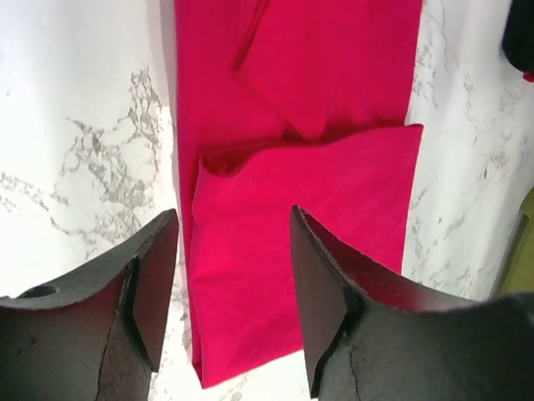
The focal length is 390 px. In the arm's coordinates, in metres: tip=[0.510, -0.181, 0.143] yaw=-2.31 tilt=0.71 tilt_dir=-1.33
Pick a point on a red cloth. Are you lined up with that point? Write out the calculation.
Red cloth: pixel (297, 19)
Where the gripper would land, going straight down: (152, 144)
Offset right in the picture ≈ 0.101 m
Offset up in the picture ≈ 0.079 m
Picture right, in the arm's axes = (cos(yaw), sin(yaw)) = (cos(-2.31), sin(-2.31)) = (-0.674, -0.739)
Picture up, in the arm's axes = (-sin(yaw), cos(yaw)) = (0.739, -0.674)
Move = offset right × picture right + offset up × picture up = 0.101 × (-0.674, -0.739) + 0.079 × (0.739, -0.674) = (-0.010, -0.128) m
New position = tip + move = (0.510, -0.181) + (-0.010, -0.128) = (0.500, -0.309) m
Distance to move = √((-0.010)² + (-0.128)²) = 0.128 m
Lined up (within 0.02 m)? 0.128 ≥ 0.02, so no
